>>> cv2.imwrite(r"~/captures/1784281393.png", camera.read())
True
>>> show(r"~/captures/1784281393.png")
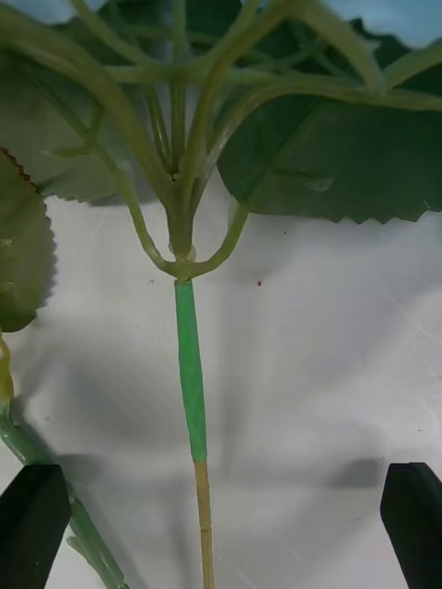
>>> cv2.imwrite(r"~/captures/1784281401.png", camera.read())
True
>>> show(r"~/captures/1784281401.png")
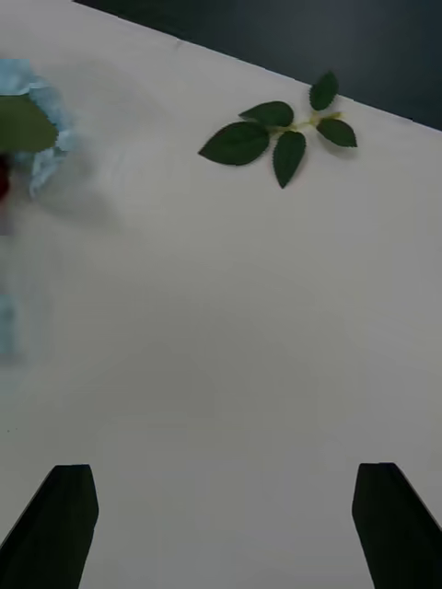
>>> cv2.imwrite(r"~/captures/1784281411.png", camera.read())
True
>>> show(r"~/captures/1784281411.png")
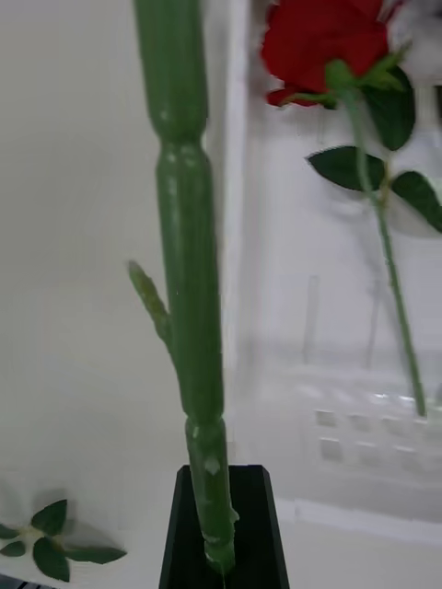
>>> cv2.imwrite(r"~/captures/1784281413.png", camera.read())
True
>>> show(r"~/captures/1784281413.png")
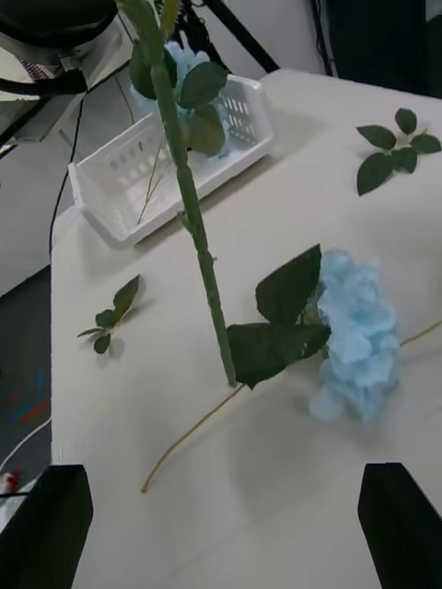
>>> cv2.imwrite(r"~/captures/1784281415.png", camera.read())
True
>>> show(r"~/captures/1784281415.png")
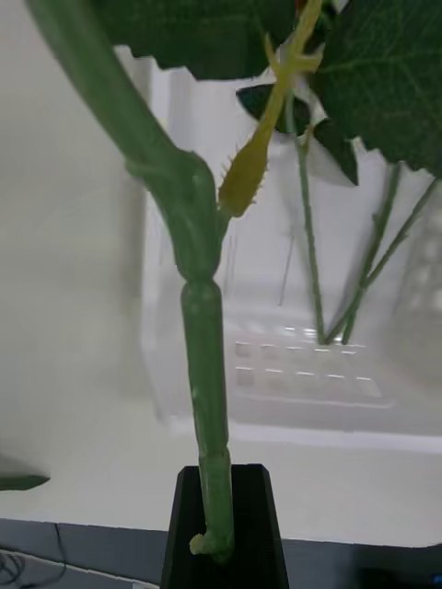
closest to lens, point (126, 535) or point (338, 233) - Point (338, 233).
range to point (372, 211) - 298 millimeters.
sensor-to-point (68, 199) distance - 298 millimeters.
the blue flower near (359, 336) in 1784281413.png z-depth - 283 millimeters.
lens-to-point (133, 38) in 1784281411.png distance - 294 millimeters.
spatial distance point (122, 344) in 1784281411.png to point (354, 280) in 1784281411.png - 214 millimeters.
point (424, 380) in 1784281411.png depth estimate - 287 millimeters.
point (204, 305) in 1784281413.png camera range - 485 millimeters.
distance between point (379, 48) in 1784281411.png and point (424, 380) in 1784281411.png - 237 millimeters.
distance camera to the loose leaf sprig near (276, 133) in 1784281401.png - 375 millimeters.
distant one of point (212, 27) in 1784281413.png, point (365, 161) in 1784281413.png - Point (212, 27) in 1784281413.png.
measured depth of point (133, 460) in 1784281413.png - 382 millimeters.
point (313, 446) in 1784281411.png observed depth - 254 millimeters.
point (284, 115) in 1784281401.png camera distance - 372 millimeters.
